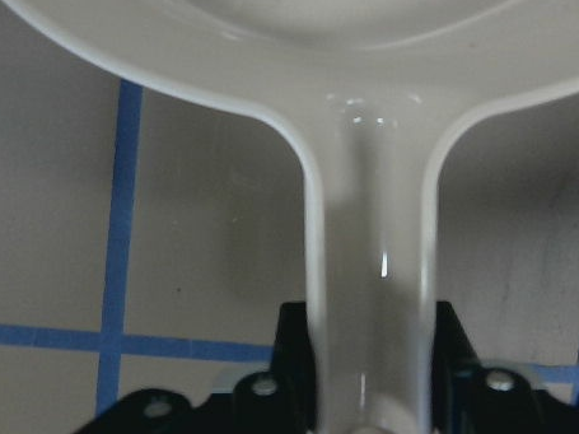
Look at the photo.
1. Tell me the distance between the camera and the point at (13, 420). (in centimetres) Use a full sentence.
The point at (13, 420) sits 29.1 centimetres from the camera.
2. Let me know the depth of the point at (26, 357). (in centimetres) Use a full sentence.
The distance from the camera to the point at (26, 357) is 28.6 centimetres.
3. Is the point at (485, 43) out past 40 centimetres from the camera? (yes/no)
No
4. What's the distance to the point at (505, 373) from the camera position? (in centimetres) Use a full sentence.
The distance from the camera to the point at (505, 373) is 11.0 centimetres.
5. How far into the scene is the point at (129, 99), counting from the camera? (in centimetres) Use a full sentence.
From where the picture was taken, the point at (129, 99) is about 26.6 centimetres away.
